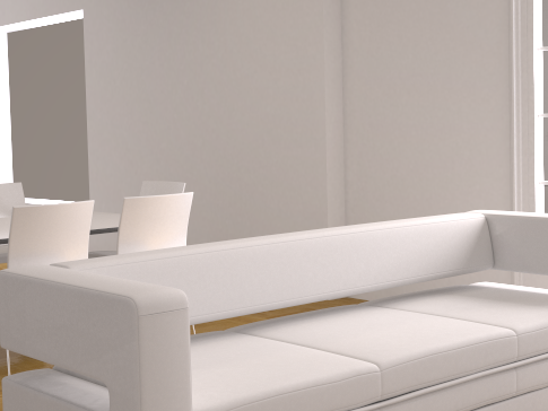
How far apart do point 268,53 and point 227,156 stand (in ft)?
3.09

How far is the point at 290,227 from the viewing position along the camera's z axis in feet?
25.0

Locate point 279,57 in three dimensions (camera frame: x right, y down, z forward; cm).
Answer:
(4, -112, 756)

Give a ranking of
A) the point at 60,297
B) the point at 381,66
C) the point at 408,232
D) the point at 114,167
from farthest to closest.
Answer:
1. the point at 114,167
2. the point at 381,66
3. the point at 408,232
4. the point at 60,297

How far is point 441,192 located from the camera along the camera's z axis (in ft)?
22.2

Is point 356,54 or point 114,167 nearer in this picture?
point 356,54

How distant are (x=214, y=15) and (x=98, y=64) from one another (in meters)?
1.76

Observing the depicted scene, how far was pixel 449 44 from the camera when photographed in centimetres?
664

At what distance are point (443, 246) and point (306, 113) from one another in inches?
121

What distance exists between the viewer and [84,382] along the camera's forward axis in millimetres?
3143

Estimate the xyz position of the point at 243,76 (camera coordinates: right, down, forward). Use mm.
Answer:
(-242, -1020, 7880)

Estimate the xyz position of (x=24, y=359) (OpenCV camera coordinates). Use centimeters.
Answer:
(-142, 88, 562)

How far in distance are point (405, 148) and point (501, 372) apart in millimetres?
3394

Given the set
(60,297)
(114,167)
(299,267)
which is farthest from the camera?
(114,167)

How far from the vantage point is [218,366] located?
322 cm

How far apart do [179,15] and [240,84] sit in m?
0.98

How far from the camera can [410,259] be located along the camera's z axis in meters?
4.33

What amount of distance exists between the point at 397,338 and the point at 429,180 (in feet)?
11.0

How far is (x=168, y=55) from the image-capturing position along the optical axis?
8575 millimetres

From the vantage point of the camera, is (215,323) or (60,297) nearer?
(60,297)

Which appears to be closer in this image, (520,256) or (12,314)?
(12,314)

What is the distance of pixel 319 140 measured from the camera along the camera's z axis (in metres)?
7.33

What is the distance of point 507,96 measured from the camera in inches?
250
